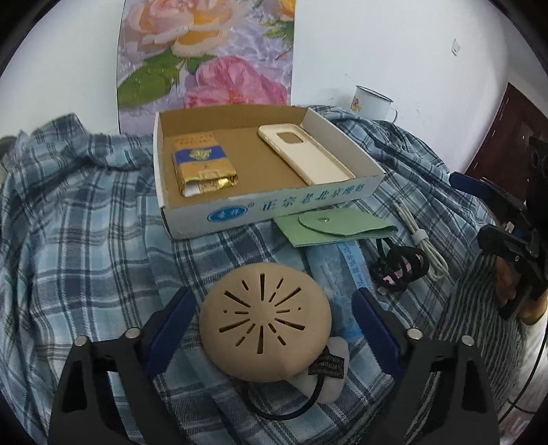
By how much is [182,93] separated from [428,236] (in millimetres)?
405

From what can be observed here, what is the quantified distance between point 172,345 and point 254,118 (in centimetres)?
30.4

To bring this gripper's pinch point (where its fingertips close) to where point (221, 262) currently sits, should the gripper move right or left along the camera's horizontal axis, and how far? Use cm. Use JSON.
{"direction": "left", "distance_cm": 4.0}

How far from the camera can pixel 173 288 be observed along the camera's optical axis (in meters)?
0.126

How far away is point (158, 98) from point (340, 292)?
1.130 feet

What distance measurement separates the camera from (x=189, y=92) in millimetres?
255

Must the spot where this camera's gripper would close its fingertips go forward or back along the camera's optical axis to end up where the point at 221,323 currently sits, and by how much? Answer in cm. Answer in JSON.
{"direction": "back", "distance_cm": 2.1}

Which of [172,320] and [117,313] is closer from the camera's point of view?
[172,320]

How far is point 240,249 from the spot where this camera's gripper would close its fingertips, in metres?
0.050

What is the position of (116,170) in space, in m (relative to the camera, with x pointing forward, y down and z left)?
(0.190, -0.072, 0.186)

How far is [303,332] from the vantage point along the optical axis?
4.01 inches

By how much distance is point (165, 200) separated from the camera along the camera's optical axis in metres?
0.138

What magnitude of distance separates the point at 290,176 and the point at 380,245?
12.4cm

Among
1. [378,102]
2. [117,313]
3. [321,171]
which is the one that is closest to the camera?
[117,313]

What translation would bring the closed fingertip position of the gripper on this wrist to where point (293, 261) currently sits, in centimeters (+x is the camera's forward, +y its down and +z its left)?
(4.0, -1.0, -1.6)

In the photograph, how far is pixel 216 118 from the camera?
259 mm

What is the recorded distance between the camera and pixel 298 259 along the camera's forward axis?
171mm

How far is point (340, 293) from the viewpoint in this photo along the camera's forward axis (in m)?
0.132

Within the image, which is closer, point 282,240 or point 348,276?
point 348,276

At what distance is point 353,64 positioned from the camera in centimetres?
41.8

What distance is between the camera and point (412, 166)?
1.037 feet

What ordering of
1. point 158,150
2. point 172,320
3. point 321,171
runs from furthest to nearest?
1. point 321,171
2. point 158,150
3. point 172,320

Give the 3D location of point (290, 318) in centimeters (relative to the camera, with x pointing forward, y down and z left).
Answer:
(11.0, 4.9, -0.9)

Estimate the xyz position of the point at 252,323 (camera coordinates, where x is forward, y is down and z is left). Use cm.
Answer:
(11.0, 5.2, 1.2)

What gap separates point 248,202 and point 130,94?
275 mm

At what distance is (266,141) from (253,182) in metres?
0.089

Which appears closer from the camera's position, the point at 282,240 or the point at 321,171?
the point at 282,240
